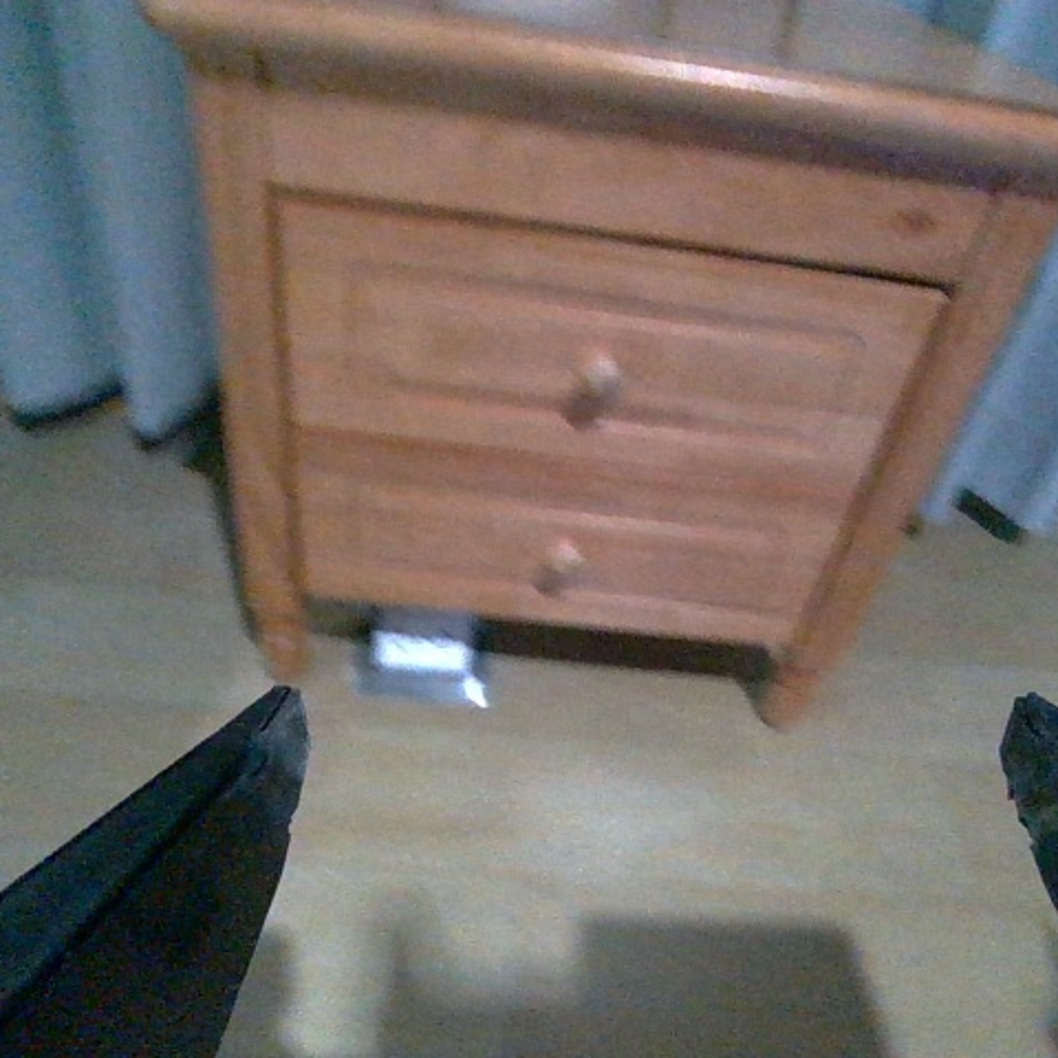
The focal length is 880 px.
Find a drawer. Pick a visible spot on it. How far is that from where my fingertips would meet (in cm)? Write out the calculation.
Where the fingertips would meet: pixel (649, 727), depth ≈ 10.2 cm
Drawer: pixel (437, 329), depth ≈ 50.0 cm
Forward = object depth - fingertip depth = 50.0 - 10.2 = 39.8 cm
Right of the fingertips ≈ -8.5 cm
Down from the fingertips ≈ -14.2 cm
Distance = sqrt(forward^2 + right^2 + down^2) = sqrt(39.8^2 + (-8.5)^2 + (-14.2)^2) = 43.1 cm
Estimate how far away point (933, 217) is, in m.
0.459
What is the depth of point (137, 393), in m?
0.848
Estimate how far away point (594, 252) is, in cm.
47.1
